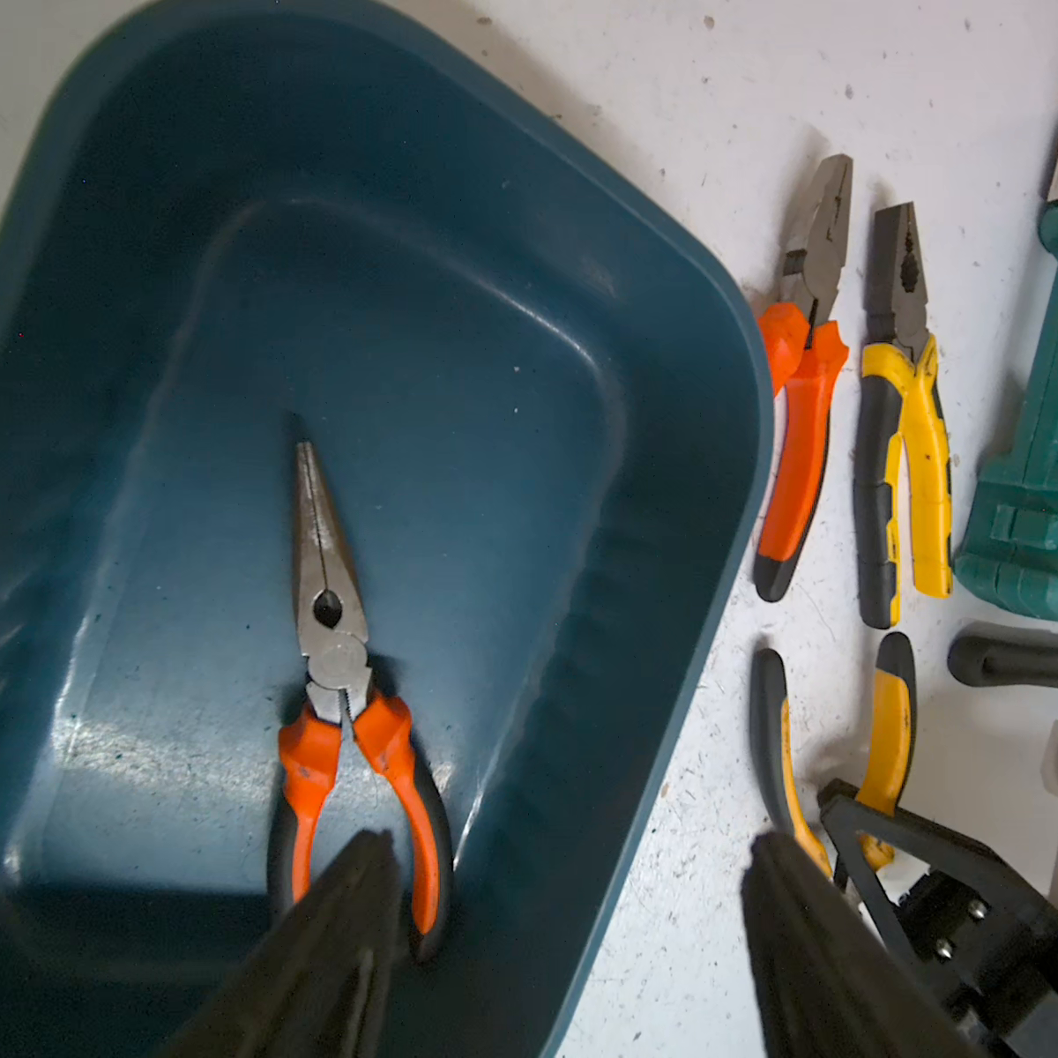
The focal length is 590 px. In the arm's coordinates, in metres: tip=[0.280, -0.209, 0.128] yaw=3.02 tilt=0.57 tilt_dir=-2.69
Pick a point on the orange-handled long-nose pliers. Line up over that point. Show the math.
Orange-handled long-nose pliers: pixel (331, 632)
Going straight down, the gripper lands at: (412, 636)
Gap right in the image ≈ -0.025 m
Gap up in the image ≈ 0.009 m
Image right, in the arm's axes = (cos(yaw), sin(yaw)) = (cos(3.02), sin(3.02)) = (-0.993, 0.121)
Image up, in the arm's axes = (-sin(yaw), cos(yaw)) = (-0.121, -0.993)
Move = gap right × image right + gap up × image up = -0.025 × (-0.993, 0.121) + 0.009 × (-0.121, -0.993) = (0.024, -0.012) m
Goal = tip + move = (0.280, -0.209) + (0.024, -0.012) = (0.304, -0.221) m
Distance to move = √(0.024² + (-0.012)²) = 0.027 m
Lined up before the move (within 0.02 m)? 0.027 ≥ 0.02, so no
